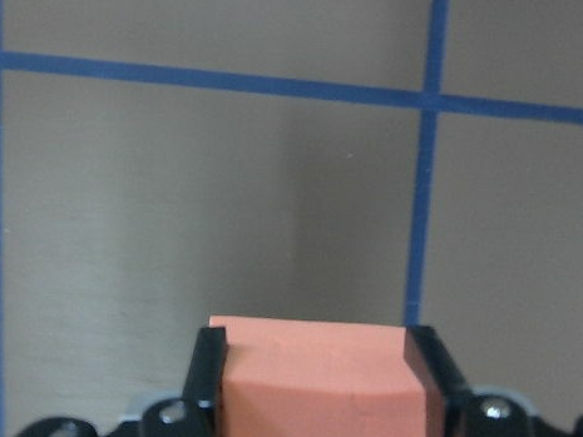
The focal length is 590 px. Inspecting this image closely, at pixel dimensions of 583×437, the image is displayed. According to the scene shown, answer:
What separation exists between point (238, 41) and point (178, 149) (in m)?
0.067

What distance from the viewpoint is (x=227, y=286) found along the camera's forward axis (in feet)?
1.089

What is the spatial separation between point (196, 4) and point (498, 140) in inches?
7.18

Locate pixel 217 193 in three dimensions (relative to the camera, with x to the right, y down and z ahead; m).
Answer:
(-0.041, -0.014, 0.325)

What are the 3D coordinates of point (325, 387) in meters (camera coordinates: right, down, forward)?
(0.008, 0.041, 0.144)

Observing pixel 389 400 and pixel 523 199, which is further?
pixel 523 199

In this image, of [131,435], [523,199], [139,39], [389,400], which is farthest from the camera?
[523,199]

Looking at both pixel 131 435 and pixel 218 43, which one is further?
pixel 218 43

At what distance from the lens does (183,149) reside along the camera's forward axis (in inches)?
12.63

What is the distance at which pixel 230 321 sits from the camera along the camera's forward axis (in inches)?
6.71

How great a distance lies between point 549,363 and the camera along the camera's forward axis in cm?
35.1

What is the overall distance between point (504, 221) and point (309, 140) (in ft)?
0.398

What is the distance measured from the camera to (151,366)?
335mm

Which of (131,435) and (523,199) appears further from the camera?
(523,199)

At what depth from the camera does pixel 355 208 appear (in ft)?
1.088

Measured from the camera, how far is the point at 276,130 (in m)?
0.323

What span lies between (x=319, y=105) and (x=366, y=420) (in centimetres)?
21.2

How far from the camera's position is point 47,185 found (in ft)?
1.043

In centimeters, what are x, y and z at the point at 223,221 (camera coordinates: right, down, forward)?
(-3.8, 0.1, 32.7)

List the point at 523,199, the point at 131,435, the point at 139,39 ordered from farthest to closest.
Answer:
1. the point at 523,199
2. the point at 139,39
3. the point at 131,435

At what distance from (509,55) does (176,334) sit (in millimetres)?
243

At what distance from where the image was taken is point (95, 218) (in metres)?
0.322

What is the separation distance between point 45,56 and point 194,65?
7.9cm
